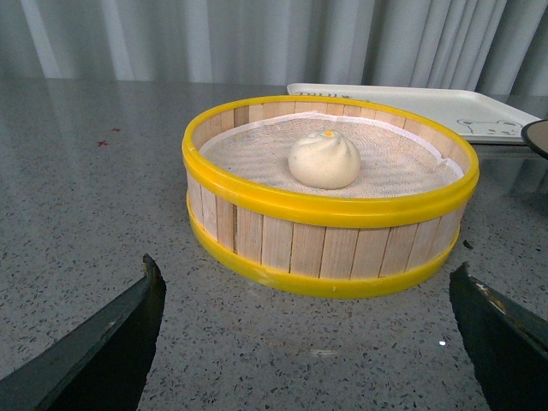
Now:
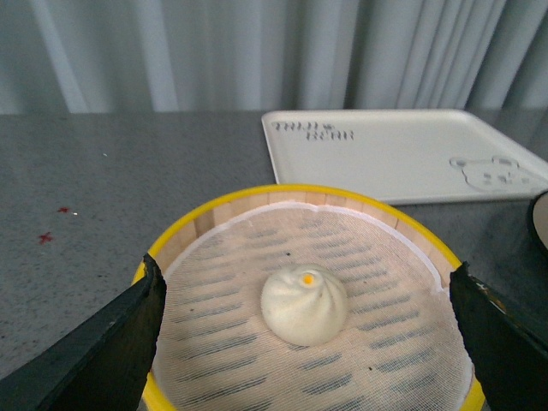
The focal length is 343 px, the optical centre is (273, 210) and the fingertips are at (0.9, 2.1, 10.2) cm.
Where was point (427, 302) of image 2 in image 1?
[430, 176]
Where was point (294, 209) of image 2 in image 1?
[316, 119]
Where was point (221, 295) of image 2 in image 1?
[253, 163]
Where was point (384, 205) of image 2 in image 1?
[394, 109]
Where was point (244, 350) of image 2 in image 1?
[274, 187]
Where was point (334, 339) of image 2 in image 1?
[348, 187]
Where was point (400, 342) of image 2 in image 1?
[404, 192]
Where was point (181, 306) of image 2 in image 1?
[220, 165]
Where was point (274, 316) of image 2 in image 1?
[300, 159]
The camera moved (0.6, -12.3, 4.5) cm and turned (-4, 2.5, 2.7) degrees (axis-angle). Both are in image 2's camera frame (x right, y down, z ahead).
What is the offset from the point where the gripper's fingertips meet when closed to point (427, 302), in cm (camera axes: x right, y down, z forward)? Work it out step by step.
In image 1: (430, 176)
Lens distortion: small
With the camera's turn undone = (430, 176) rotated by (4, -2.5, -2.7) degrees = (411, 146)
Parallax in y = 146 − 302 = -156 px
Pixels from centre = 146 − 210 = -64 px
Depth = (focal length × move down − pixels from centre × move ahead) ÷ parallax = (343 × (-12.3) − (-64) × 4.5) ÷ (-156) = (-4218.9 − (-288)) ÷ (-156) = -3930.9 ÷ (-156) = 25.2 cm
Right of the camera = (x − centre x) × depth ÷ focal length = (427 − 273) × 25.2 ÷ 343 = 11.3 cm
Down from the camera = (y − centre y) × depth ÷ focal length = (302 − 210) × 25.2 ÷ 343 = 6.8 cm
From the fingertips = (right, down, depth) − fingertips = (11.3, 6.8, 25.2) − (0.9, 2.1, 10.2) = (10.4, 4.7, 15.0) cm
Between the fingers? no
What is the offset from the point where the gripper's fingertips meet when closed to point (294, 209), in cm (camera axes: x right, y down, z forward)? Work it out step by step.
In image 1: (316, 119)
Lens distortion: small
With the camera's turn undone = (316, 119) rotated by (4, -2.5, -2.7) degrees = (297, 92)
Parallax in y = 92 − 209 = -117 px
Pixels from centre = 92 − 210 = -118 px
Depth = (focal length × move down − pixels from centre × move ahead) ÷ parallax = (343 × (-12.3) − (-118) × 4.5) ÷ (-117) = (-4218.9 − (-531)) ÷ (-117) = -3687.9 ÷ (-117) = 31.5 cm
Right of the camera = (x − centre x) × depth ÷ focal length = (294 − 273) × 31.5 ÷ 343 = 1.9 cm
Down from the camera = (y − centre y) × depth ÷ focal length = (209 − 210) × 31.5 ÷ 343 = -0.1 cm
From the fingertips = (right, down, depth) − fingertips = (1.9, -0.1, 31.5) − (0.9, 2.1, 10.2) = (1.0, -2.2, 21.3) cm
Between the fingers? no
